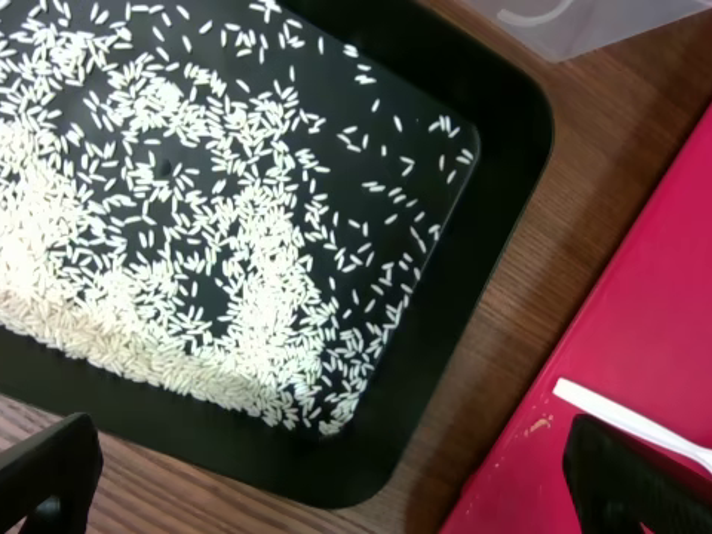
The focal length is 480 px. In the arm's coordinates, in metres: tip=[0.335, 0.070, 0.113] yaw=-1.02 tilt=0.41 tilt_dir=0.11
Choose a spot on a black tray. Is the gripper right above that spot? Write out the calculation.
Black tray: pixel (330, 472)
Going straight down, the gripper lands at: (283, 320)
Error right in the image ~ 0.019 m
Error up in the image ~ -0.063 m
Image right, in the arm's axes = (cos(yaw), sin(yaw)) = (cos(-1.02), sin(-1.02)) = (0.523, -0.852)
Image up, in the arm's axes = (-sin(yaw), cos(yaw)) = (0.852, 0.523)
Move = error right * image right + error up * image up = 0.019 * (0.523, -0.852) + (-0.063) * (0.852, 0.523) = (-0.044, -0.049) m
Target = tip + move = (0.335, 0.070) + (-0.044, -0.049) = (0.291, 0.021) m
Distance to move = sqrt((-0.044)**2 + (-0.049)**2) = 0.066 m
Lined up (within 0.02 m)? 0.066 >= 0.02, so no
